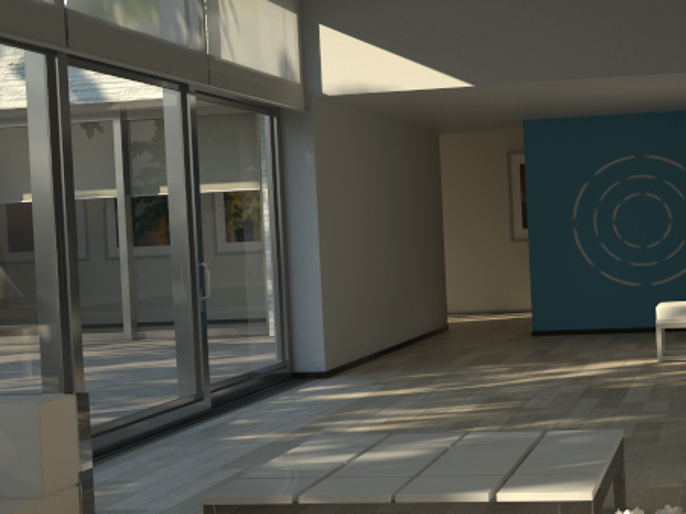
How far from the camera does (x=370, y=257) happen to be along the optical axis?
475 inches

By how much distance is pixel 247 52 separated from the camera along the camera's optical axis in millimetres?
9382

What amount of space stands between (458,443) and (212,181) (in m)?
4.67

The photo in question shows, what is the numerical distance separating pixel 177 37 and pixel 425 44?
8.73 ft

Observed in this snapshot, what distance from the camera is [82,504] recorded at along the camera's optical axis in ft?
14.1

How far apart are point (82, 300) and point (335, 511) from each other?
3.43 meters

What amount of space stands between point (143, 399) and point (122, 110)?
1.66 meters

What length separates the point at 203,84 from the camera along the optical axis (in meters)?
8.55

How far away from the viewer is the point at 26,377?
6504 mm

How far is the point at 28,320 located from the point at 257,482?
244 cm

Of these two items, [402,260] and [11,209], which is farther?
[402,260]

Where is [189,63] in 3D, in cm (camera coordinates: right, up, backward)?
(-93, 118, -838)

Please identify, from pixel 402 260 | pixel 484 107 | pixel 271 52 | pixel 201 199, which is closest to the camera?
pixel 201 199

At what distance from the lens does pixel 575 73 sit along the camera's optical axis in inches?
394

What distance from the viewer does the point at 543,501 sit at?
3.98 meters

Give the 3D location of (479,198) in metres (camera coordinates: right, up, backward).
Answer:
(1.79, 0.77, -17.58)

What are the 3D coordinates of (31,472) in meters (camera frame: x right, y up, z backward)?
(-0.90, -0.63, -4.06)

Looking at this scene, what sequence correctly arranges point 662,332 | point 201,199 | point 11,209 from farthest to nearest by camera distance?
point 662,332 → point 201,199 → point 11,209

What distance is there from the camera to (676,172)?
43.1ft

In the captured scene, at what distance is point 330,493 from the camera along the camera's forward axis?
4195mm

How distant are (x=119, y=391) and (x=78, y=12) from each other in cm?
208

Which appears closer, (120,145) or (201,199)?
(120,145)
